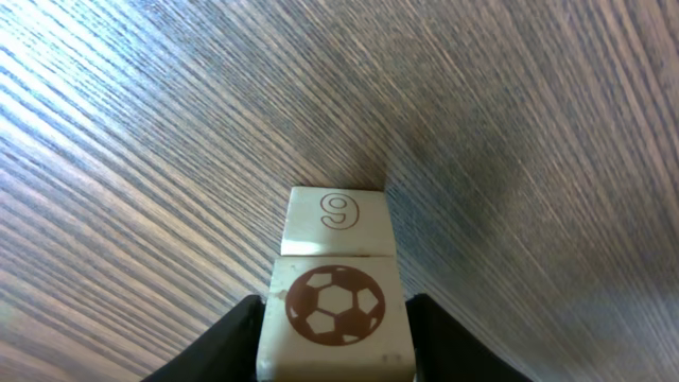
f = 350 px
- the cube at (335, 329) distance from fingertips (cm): 2.8
